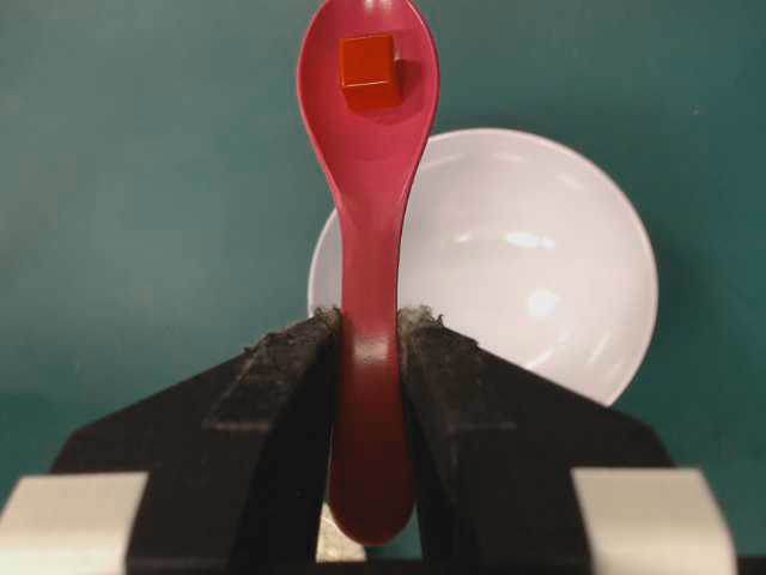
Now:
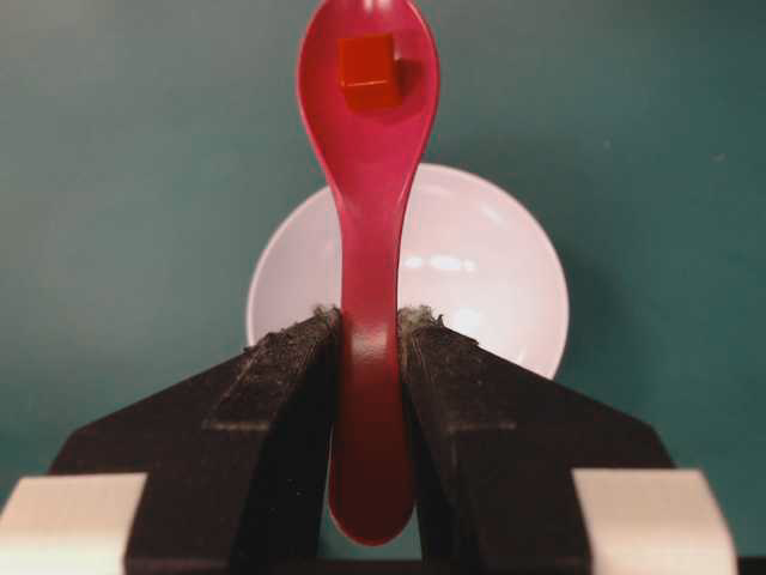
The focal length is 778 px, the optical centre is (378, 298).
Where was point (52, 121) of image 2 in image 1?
[104, 79]
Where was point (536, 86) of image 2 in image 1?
[621, 46]
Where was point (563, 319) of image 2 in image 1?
[653, 302]
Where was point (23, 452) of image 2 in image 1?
[72, 423]
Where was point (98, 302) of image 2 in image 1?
[150, 269]
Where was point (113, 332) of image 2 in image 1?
[165, 301]
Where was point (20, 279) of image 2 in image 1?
[71, 244]
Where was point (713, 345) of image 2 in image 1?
out of view
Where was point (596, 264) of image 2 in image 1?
[684, 241]
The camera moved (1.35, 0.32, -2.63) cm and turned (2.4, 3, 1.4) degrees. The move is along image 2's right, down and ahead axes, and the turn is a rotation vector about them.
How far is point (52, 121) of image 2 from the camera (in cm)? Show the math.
Match in image 1: (104, 79)
Lens distortion: small
With the camera's turn undone = (104, 79) rotated by (-2.4, -3, -1.4) degrees = (56, 117)
Shift in x = 56 - 52 = 4 px, too small to triangulate
Estimated depth ≈ 52.2 cm
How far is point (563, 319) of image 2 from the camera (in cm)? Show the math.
Match in image 1: (653, 302)
Lens distortion: small
With the camera's turn undone = (653, 302) rotated by (-2.4, -3, -1.4) degrees = (609, 328)
Shift in x = 609 - 563 = 46 px
Pixels from centre = 609 - 378 = 231 px
Depth = (focal length × move right - pixels from centre × move ahead) / shift = (778 × 1.35 - 231 × (-2.63)) / 46 = (1050.3 - (-607.53)) / 46 = 1657.83 / 46 = 36.0 cm
